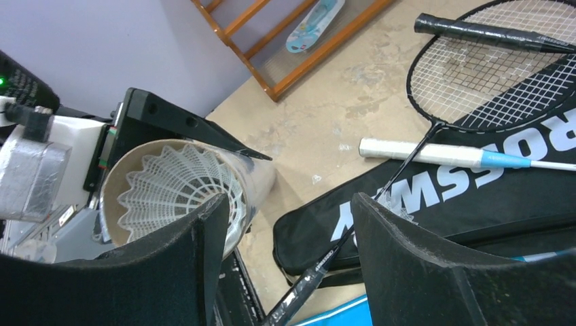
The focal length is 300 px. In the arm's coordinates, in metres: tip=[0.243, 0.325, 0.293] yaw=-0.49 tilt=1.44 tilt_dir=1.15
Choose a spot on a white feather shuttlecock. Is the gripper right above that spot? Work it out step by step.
White feather shuttlecock: pixel (185, 176)
Where the gripper would land: (400, 279)
Offset right in the image ~ -0.050 m
Offset up in the image ~ 0.013 m
Image right, in the arm's axes = (cos(yaw), sin(yaw)) = (cos(-0.49), sin(-0.49)) = (0.882, -0.471)
Image up, in the arm's axes = (-sin(yaw), cos(yaw)) = (0.471, 0.882)
Move = offset right * image right + offset up * image up = -0.050 * (0.882, -0.471) + 0.013 * (0.471, 0.882) = (-0.038, 0.035) m
Target = tip + move = (0.243, 0.325) + (-0.038, 0.035) = (0.205, 0.360) m
Distance to move = sqrt((-0.038)**2 + 0.035**2) = 0.052 m
Lined up (within 0.02 m)? 0.052 >= 0.02, so no
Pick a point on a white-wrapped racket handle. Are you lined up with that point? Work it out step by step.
White-wrapped racket handle: pixel (439, 154)
Where the gripper would land: (400, 279)
Offset right in the image ~ 0.079 m
Offset up in the image ~ 0.143 m
Image right, in the arm's axes = (cos(yaw), sin(yaw)) = (cos(-0.49), sin(-0.49)) = (0.882, -0.471)
Image up, in the arm's axes = (-sin(yaw), cos(yaw)) = (0.471, 0.882)
Move = offset right * image right + offset up * image up = 0.079 * (0.882, -0.471) + 0.143 * (0.471, 0.882) = (0.137, 0.089) m
Target = tip + move = (0.243, 0.325) + (0.137, 0.089) = (0.380, 0.414) m
Distance to move = sqrt(0.137**2 + 0.089**2) = 0.163 m
Lined up (within 0.02 m)? 0.163 >= 0.02, so no
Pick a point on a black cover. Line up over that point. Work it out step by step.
Black cover: pixel (469, 200)
Where the gripper would land: (400, 279)
Offset right in the image ~ 0.097 m
Offset up in the image ~ 0.084 m
Image right, in the arm's axes = (cos(yaw), sin(yaw)) = (cos(-0.49), sin(-0.49)) = (0.882, -0.471)
Image up, in the arm's axes = (-sin(yaw), cos(yaw)) = (0.471, 0.882)
Move = offset right * image right + offset up * image up = 0.097 * (0.882, -0.471) + 0.084 * (0.471, 0.882) = (0.125, 0.028) m
Target = tip + move = (0.243, 0.325) + (0.125, 0.028) = (0.368, 0.353) m
Distance to move = sqrt(0.125**2 + 0.028**2) = 0.128 m
Lined up before the move (within 0.02 m)? 0.128 >= 0.02, so no
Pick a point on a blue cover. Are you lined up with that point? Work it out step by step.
Blue cover: pixel (350, 314)
Where the gripper would land: (400, 279)
Offset right in the image ~ -0.064 m
Offset up in the image ~ -0.037 m
Image right, in the arm's axes = (cos(yaw), sin(yaw)) = (cos(-0.49), sin(-0.49)) = (0.882, -0.471)
Image up, in the arm's axes = (-sin(yaw), cos(yaw)) = (0.471, 0.882)
Move = offset right * image right + offset up * image up = -0.064 * (0.882, -0.471) + (-0.037) * (0.471, 0.882) = (-0.074, -0.002) m
Target = tip + move = (0.243, 0.325) + (-0.074, -0.002) = (0.169, 0.323) m
Distance to move = sqrt((-0.074)**2 + (-0.002)**2) = 0.074 m
Lined up (within 0.02 m)? 0.074 >= 0.02, so no
